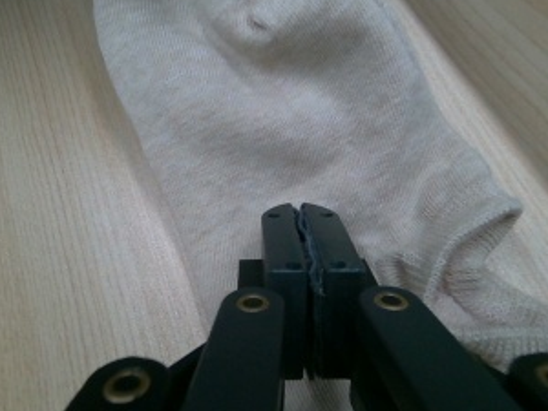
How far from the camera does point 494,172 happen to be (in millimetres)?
119

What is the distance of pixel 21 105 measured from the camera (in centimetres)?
14.4

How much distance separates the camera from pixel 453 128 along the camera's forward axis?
4.79 inches

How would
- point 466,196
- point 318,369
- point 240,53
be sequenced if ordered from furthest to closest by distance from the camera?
point 240,53, point 466,196, point 318,369

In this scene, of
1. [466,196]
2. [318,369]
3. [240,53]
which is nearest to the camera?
[318,369]

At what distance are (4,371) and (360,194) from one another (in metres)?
0.113

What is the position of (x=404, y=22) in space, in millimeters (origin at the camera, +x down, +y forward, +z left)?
(-64, 141, -46)

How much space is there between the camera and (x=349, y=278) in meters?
0.066

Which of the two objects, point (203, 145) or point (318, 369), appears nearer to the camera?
point (318, 369)

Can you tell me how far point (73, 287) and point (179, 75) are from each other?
73mm

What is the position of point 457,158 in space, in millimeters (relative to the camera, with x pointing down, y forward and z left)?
(-12, 104, -48)

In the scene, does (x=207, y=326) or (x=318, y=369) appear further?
(x=207, y=326)

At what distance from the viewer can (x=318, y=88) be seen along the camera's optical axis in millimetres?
118

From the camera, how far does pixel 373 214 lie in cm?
10.3

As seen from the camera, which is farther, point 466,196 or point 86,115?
point 86,115

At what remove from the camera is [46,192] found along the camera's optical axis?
0.131 metres

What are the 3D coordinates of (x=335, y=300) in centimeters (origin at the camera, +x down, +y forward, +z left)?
(1.6, 6.6, -1.0)

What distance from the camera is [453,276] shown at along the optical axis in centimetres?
9.5

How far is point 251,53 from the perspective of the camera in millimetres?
122

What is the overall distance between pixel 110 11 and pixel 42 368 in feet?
0.385

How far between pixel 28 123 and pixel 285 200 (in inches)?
4.04

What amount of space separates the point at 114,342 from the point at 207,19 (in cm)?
10.6

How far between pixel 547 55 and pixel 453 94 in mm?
33
